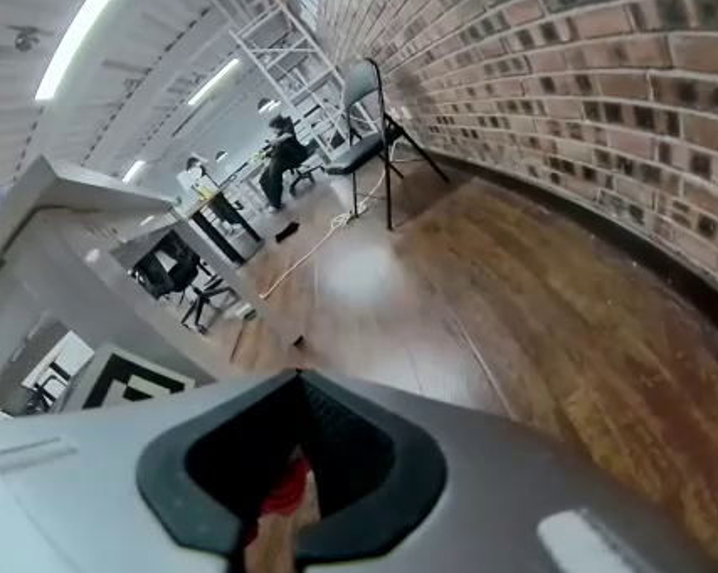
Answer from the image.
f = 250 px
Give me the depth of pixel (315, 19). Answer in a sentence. Pixel (315, 19) sits 1343 millimetres from the camera.
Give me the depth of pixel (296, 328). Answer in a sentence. Pixel (296, 328) sits 1169 millimetres from the camera.
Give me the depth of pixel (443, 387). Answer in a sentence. Pixel (443, 387) sits 671 millimetres from the camera.
